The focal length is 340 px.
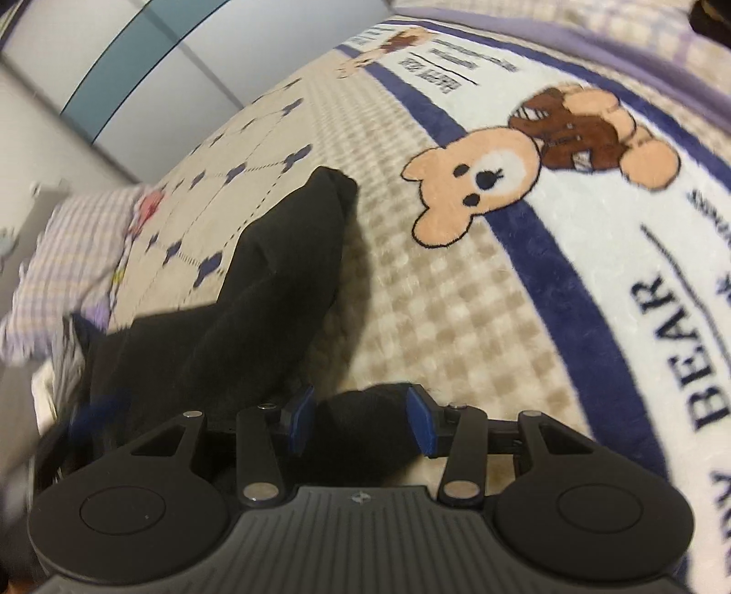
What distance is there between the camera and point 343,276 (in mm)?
276

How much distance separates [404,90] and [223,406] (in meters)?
0.464

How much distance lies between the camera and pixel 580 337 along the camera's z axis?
6.01 inches

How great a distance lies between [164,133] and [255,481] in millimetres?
1926

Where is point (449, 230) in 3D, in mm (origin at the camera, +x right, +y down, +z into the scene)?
(66, -58, 239)

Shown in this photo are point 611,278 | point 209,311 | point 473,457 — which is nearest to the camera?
point 473,457

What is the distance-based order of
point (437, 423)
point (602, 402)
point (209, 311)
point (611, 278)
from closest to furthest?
point (437, 423) → point (602, 402) → point (611, 278) → point (209, 311)

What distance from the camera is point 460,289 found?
0.211 metres

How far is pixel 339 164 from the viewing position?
38.1 centimetres

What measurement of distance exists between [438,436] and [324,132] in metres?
0.490

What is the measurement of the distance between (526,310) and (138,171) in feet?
6.733

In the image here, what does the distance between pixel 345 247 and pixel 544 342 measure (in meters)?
0.185

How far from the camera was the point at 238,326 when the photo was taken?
0.591 feet

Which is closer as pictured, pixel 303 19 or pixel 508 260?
pixel 508 260

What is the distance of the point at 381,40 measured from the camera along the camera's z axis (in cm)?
64.6

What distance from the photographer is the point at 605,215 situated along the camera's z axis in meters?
0.170

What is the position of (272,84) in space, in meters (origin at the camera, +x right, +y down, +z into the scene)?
(-0.425, -1.079, 1.326)

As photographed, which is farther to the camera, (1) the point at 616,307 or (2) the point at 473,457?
(1) the point at 616,307

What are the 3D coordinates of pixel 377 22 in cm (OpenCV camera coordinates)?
(7.7, -133.0, 114.9)

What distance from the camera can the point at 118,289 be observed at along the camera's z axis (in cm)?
74.6

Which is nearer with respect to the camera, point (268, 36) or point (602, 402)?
point (602, 402)

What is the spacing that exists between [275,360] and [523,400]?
5.37 inches

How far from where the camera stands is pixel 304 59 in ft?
4.109
